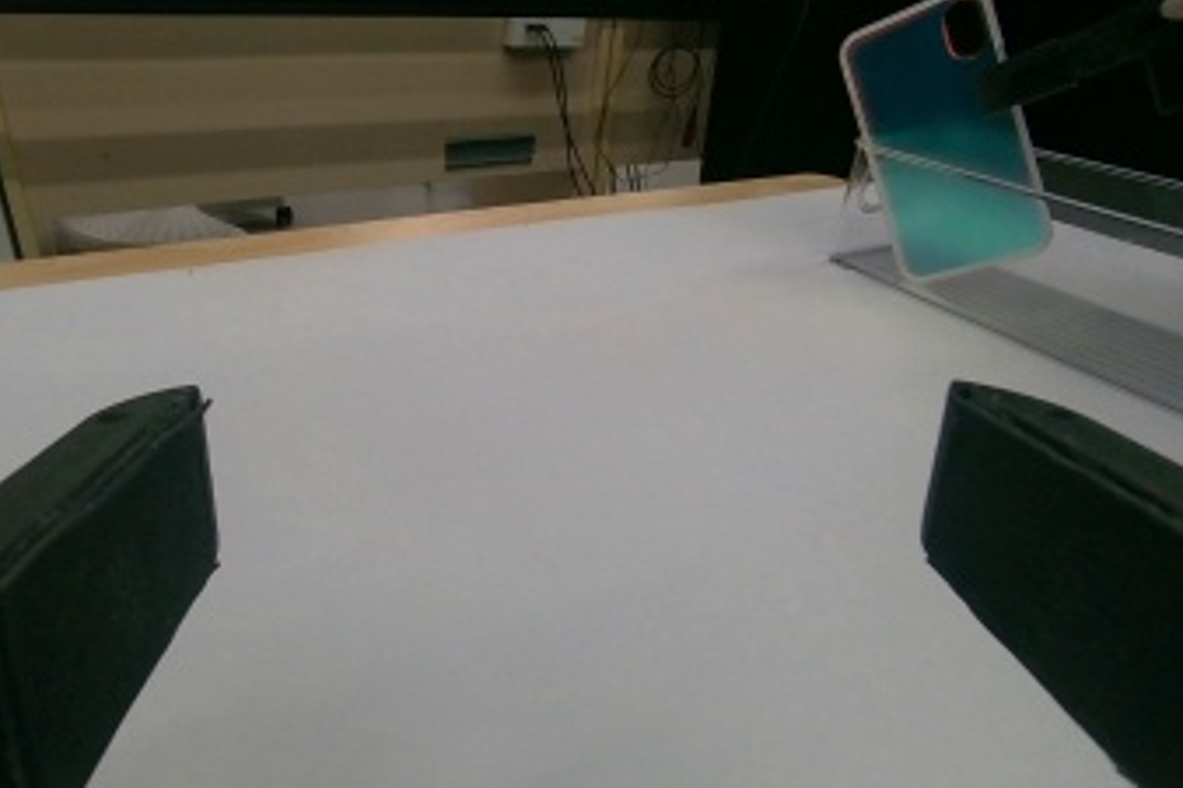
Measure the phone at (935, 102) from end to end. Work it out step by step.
Physical span ≈ 14.2 cm
Opposite edges: (910, 9), (979, 263)
Span in pixels = sqrt((979 - 910)^2 + (263 - 9)^2) = 263 px
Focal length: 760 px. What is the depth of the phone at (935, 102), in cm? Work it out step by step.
Depth = focal length * physical span / span in pixels = 760 * 14.2 / 263 = 41.0 cm
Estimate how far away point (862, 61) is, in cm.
42.1
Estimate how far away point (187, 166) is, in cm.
134.6
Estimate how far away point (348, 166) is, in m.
1.49
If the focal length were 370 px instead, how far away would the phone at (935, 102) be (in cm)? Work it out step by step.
Depth = focal length * physical span / span in pixels = 370 * 14.2 / 263 = 20.0 cm
